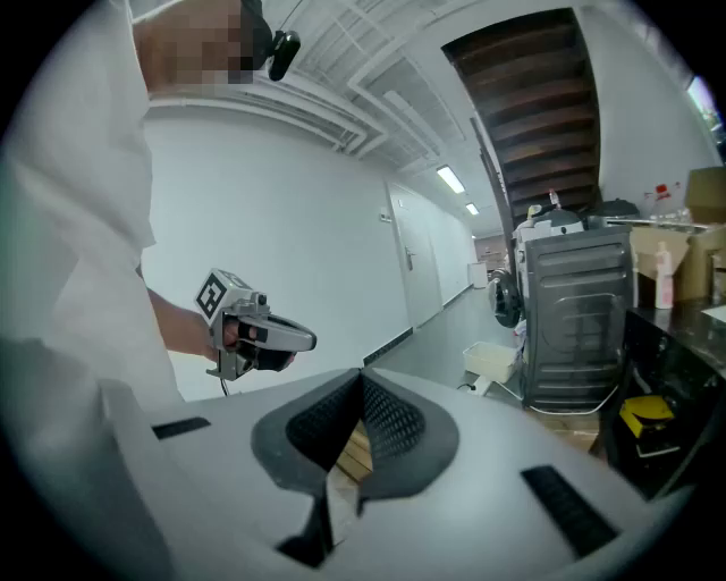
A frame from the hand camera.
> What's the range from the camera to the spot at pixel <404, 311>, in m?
2.088 m
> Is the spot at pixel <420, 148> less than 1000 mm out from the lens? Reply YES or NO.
NO
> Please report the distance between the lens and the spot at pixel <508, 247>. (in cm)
194.6 cm
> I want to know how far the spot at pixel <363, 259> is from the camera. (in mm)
1694 mm
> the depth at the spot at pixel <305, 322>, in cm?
121.5 cm
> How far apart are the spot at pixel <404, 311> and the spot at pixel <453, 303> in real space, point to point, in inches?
70.3 in
